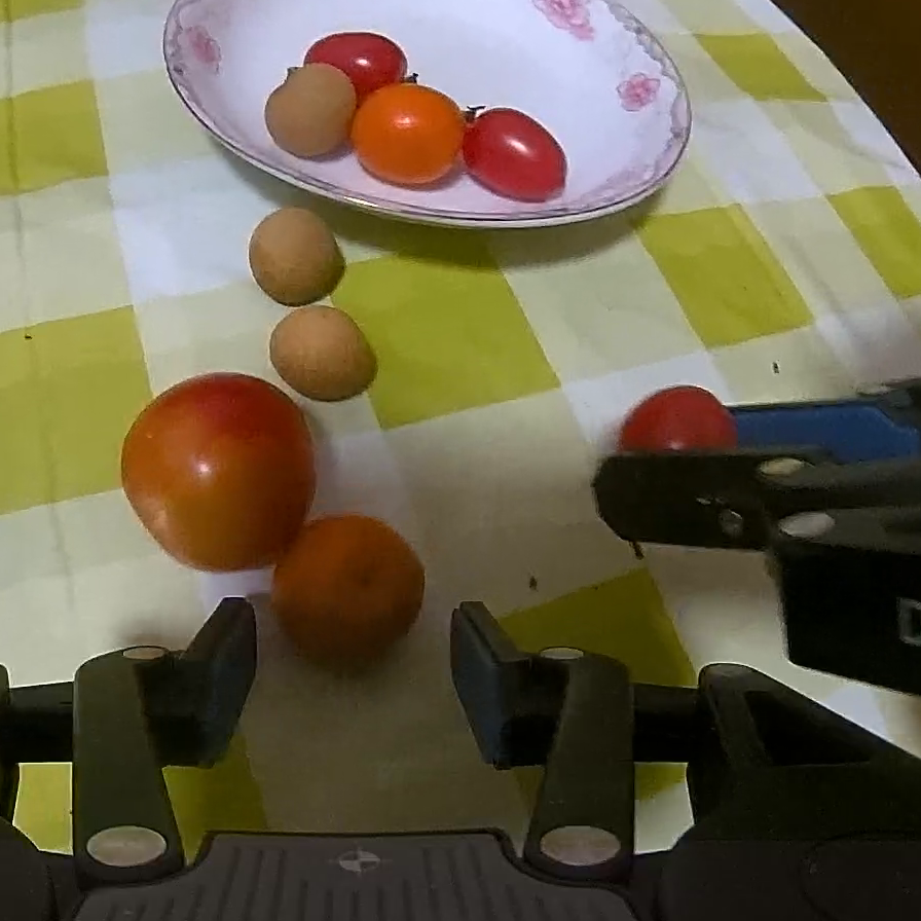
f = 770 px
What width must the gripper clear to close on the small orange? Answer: 29mm
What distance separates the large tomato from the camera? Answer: 151mm
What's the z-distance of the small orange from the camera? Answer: 146mm
